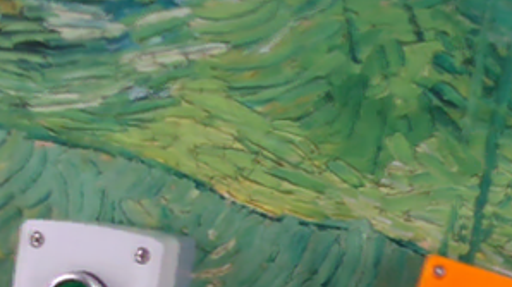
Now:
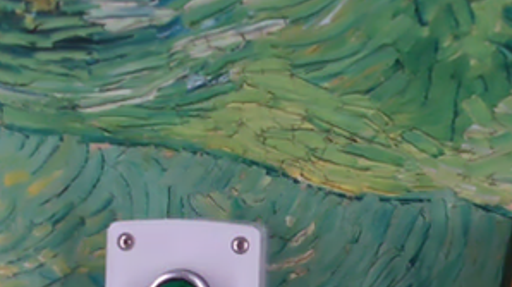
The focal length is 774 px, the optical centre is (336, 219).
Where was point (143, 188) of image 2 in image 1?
[79, 187]
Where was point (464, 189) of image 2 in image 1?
[380, 222]
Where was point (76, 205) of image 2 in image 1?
[15, 196]
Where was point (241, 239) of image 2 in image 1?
[144, 250]
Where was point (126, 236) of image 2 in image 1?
[38, 234]
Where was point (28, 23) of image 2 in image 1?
out of view
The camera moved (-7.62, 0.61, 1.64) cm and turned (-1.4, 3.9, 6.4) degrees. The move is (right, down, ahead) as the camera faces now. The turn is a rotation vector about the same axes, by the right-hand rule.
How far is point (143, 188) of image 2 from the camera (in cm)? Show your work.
In image 1: (79, 187)
Lens distortion: small
Without the rotation = (79, 187) rotated by (1.4, -3.9, -6.4) degrees = (16, 200)
Parallax in x = 16 - 143 = -127 px
Pixels from centre = 16 - 336 = -320 px
Depth = (focal length * move right - pixels from centre * move ahead) / parallax = (774 * (-7.62) - (-320) * 1.64) / (-127) = (-5897.88 - (-524.8)) / (-127) = -5373.08 / (-127) = 42.3 cm
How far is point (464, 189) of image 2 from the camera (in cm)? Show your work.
In image 1: (380, 222)
Lens distortion: small
Without the rotation = (380, 222) rotated by (1.4, -3.9, -6.4) degrees = (326, 201)
Parallax in x = 326 - 464 = -138 px
Pixels from centre = 326 - 336 = -10 px
Depth = (focal length * move right - pixels from centre * move ahead) / parallax = (774 * (-7.62) - (-10) * 1.64) / (-138) = (-5897.88 - (-16.4)) / (-138) = -5881.48 / (-138) = 42.6 cm
